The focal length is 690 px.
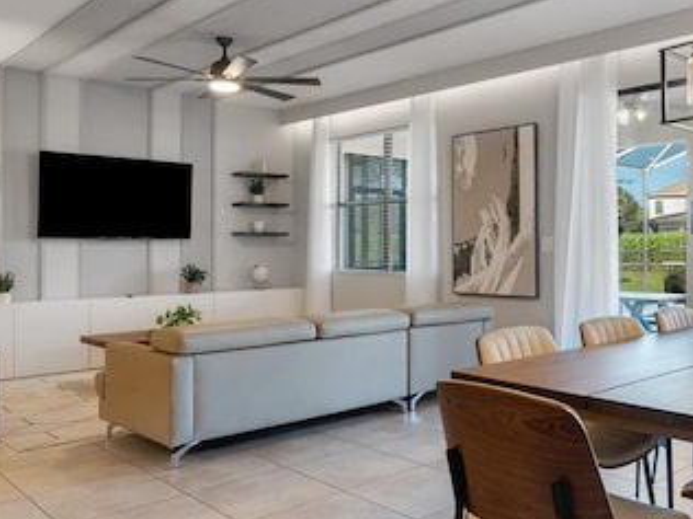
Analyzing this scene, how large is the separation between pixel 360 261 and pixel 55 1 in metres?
3.95

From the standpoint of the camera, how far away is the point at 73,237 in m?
7.48

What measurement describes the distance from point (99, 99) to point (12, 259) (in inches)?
71.0

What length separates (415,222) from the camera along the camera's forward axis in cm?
683

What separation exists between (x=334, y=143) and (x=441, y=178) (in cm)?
194

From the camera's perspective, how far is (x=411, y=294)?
689cm

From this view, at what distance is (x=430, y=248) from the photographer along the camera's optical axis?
6.73m

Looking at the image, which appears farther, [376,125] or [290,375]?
[376,125]

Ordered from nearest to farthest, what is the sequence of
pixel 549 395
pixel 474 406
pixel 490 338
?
pixel 474 406, pixel 549 395, pixel 490 338

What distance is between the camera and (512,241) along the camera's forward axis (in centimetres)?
594

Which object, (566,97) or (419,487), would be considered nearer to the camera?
(419,487)

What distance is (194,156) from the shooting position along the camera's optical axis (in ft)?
27.1

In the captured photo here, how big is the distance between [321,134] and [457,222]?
2.37 meters

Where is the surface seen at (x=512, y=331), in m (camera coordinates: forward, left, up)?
(2.63, -0.66, -0.29)

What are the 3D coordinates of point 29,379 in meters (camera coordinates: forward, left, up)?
(6.80, 2.74, -1.09)

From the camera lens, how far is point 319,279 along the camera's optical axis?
326 inches

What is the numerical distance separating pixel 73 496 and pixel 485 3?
3.81 m

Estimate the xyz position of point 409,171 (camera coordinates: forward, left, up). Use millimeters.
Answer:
(6912, -660, 872)

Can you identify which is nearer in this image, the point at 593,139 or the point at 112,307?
the point at 593,139

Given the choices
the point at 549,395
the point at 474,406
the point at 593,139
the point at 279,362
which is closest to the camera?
the point at 474,406

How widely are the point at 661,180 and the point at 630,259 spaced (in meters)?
0.77

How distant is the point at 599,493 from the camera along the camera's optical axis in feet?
4.49

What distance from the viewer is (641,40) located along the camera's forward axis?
15.6 ft
